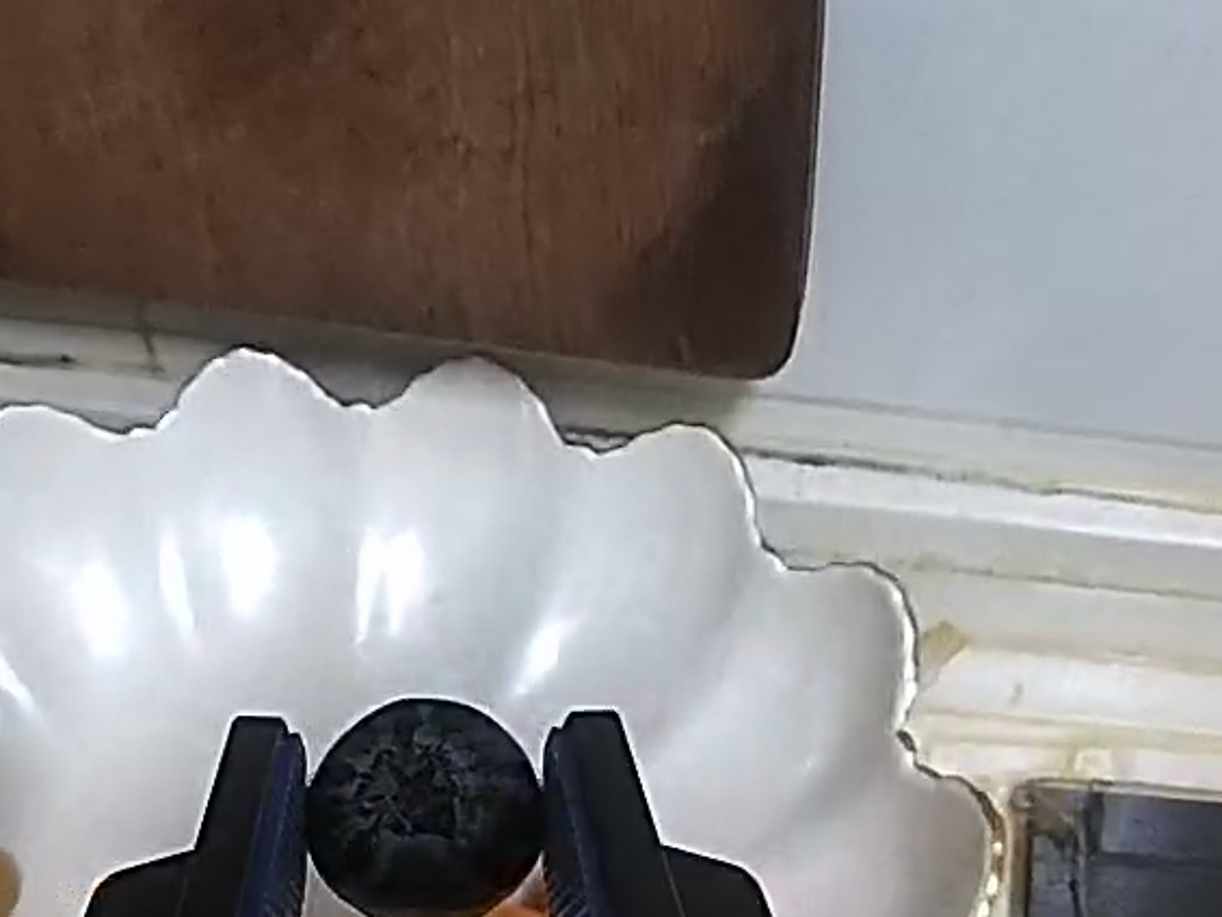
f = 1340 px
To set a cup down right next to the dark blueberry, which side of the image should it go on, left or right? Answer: left
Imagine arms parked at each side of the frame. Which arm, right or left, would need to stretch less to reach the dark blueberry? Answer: left
